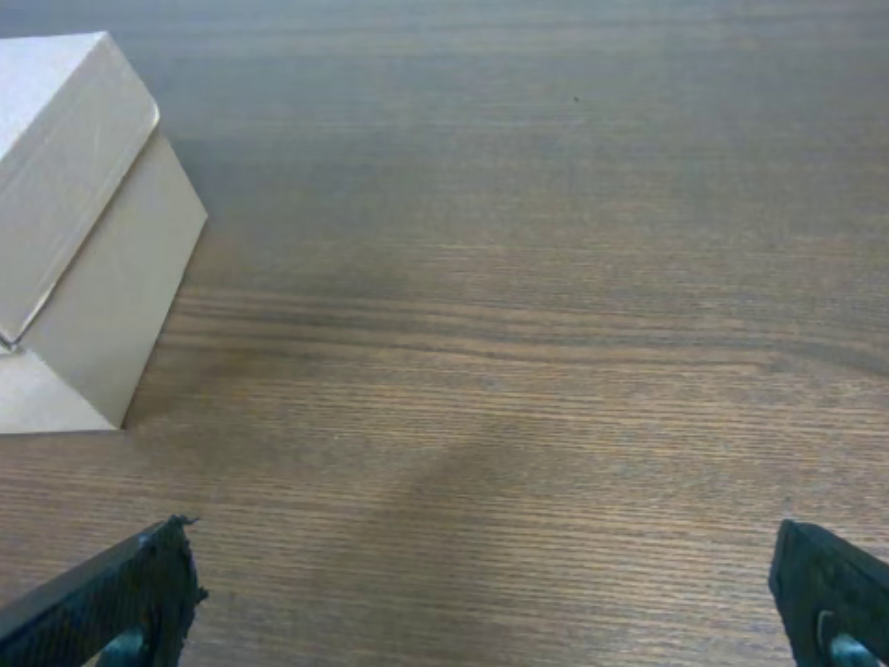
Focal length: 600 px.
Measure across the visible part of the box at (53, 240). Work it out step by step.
Actual size ≈ 15.9 cm
Edges: (53, 37), (53, 430)
Size in the image = 430 - 37 = 393 px
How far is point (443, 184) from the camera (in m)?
0.335
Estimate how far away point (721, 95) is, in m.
0.376
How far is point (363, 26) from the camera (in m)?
0.465
